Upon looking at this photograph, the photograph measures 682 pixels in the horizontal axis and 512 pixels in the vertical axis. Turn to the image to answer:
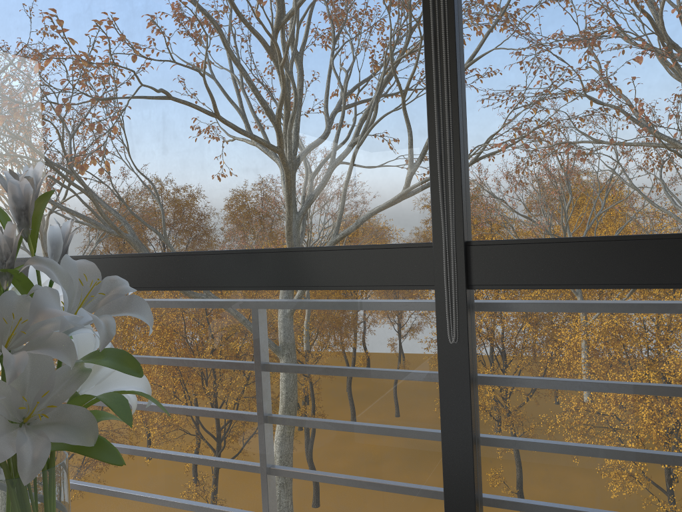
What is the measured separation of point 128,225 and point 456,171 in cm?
1262

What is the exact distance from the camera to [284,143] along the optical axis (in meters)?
14.4

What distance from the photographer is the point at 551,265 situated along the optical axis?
1078 mm

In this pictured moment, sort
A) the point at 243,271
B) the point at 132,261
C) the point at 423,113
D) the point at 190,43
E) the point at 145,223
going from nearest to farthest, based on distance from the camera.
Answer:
the point at 243,271 → the point at 132,261 → the point at 423,113 → the point at 190,43 → the point at 145,223

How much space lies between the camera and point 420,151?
309 cm

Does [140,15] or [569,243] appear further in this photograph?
[140,15]

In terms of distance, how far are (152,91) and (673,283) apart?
3.17 metres

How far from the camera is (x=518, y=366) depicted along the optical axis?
162 feet

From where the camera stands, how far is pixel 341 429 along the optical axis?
4.74 metres

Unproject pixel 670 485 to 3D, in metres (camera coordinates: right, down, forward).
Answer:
(17.37, 12.38, 31.15)

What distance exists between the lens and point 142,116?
3444 millimetres

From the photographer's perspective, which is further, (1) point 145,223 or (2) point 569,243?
(1) point 145,223

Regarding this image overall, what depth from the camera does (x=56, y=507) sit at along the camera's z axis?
1001 mm

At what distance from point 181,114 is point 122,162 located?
1.56ft

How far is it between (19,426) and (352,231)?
1164 cm

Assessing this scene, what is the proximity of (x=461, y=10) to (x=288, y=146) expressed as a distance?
9.13 m

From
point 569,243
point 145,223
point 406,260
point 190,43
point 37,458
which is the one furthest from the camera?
point 145,223

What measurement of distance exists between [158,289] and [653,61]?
2331 millimetres

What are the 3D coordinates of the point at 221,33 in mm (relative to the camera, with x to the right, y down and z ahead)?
(-2431, -4396, 12008)

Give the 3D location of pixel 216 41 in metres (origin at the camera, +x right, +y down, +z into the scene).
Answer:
(-0.73, -1.22, 3.46)

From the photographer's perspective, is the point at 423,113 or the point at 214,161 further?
the point at 214,161

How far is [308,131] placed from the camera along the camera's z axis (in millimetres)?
3350

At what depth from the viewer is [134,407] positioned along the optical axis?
1.17 m
